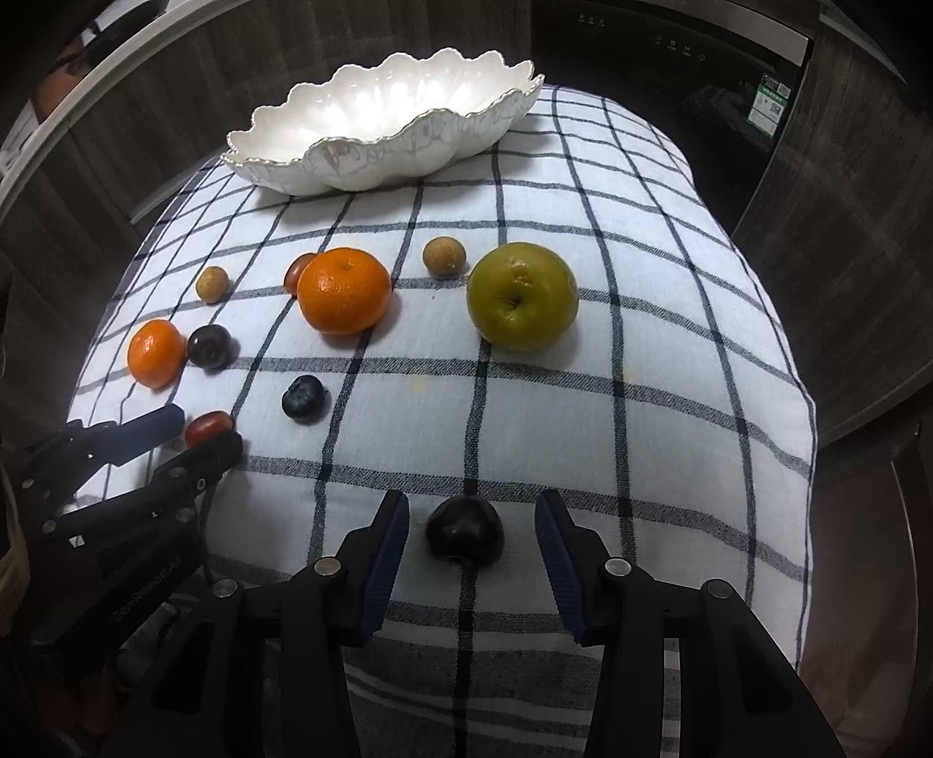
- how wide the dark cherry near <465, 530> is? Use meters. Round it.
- 0.03m
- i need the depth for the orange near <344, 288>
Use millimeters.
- 150mm
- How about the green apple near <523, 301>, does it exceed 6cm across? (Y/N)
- N
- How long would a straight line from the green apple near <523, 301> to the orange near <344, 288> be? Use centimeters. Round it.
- 8cm
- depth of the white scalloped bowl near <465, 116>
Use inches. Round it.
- 7in
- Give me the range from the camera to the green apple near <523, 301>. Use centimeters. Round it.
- 13cm
